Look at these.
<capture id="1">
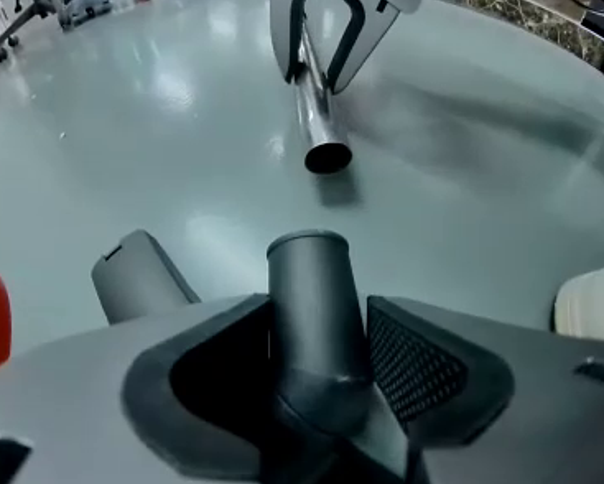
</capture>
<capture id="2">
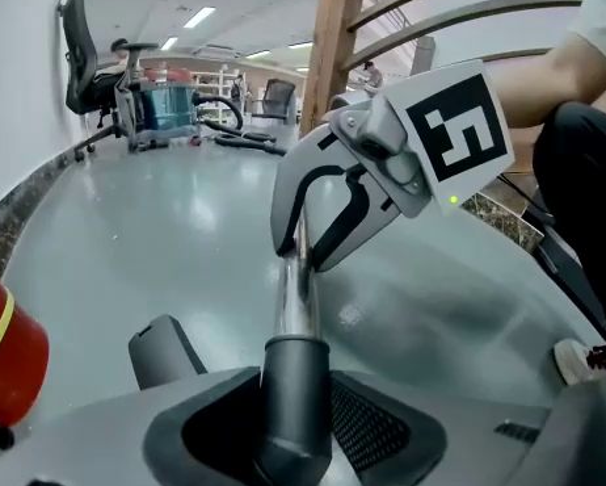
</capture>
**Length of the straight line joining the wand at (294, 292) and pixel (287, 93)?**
372.8 centimetres

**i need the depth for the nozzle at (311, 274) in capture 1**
10.6 centimetres

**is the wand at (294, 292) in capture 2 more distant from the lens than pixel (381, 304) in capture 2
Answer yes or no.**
No

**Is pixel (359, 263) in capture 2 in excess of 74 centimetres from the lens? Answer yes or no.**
No

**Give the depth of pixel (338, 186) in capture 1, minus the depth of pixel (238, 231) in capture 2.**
-13.3 centimetres

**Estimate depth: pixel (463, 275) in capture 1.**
15.1 centimetres

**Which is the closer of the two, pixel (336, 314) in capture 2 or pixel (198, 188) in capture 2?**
Pixel (336, 314) in capture 2

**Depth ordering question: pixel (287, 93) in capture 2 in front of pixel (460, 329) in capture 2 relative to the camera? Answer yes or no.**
No

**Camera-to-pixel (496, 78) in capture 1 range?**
27.1 centimetres

